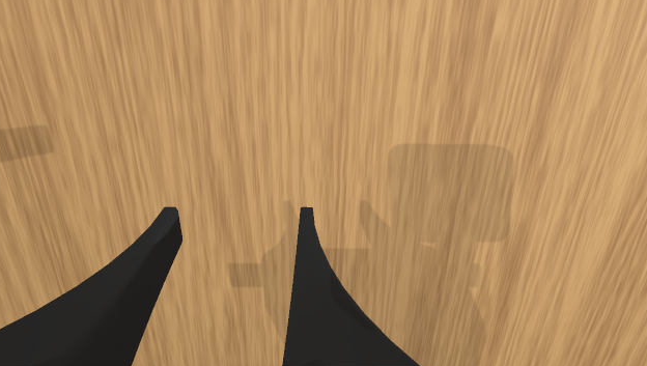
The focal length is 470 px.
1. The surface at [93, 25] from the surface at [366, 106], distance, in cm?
Just about 10.5 cm.
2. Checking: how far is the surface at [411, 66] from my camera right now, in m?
0.176 m.
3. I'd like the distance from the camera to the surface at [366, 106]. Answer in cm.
I'd say 18.3 cm.
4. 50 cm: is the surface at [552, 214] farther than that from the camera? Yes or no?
No
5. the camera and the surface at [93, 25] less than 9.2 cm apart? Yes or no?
No
